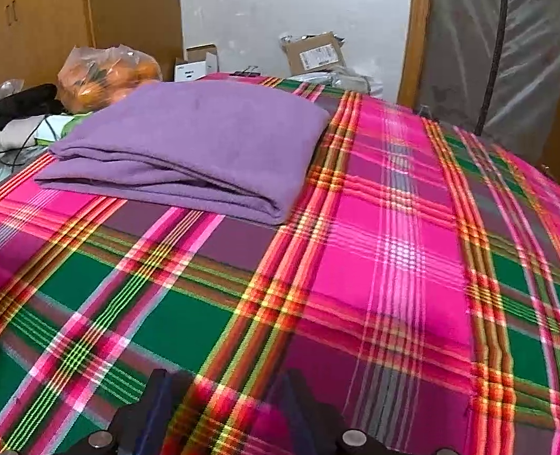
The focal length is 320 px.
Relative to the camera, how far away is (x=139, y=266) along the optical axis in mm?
168

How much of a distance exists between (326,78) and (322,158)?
90.2 centimetres

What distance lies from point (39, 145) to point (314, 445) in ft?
2.790

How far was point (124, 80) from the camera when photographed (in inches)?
27.71

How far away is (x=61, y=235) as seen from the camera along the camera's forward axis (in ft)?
0.605

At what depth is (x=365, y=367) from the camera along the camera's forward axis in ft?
0.431

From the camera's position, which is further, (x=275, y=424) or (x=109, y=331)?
(x=109, y=331)

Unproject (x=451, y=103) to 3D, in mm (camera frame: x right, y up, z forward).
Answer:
(846, 634, 1336)

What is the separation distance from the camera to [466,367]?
13.4cm

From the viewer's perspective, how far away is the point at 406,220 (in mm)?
225

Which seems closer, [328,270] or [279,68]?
[328,270]

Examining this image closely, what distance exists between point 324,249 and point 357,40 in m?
1.230

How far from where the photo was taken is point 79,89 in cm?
65.8

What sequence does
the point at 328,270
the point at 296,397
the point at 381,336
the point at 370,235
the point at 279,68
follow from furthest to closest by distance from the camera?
the point at 279,68 → the point at 370,235 → the point at 328,270 → the point at 381,336 → the point at 296,397

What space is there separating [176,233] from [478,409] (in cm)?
19.6

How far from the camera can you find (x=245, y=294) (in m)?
0.158

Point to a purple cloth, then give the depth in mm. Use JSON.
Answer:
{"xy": [190, 144], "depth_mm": 215}

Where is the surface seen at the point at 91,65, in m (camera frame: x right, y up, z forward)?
(-0.447, 0.446, 0.653)
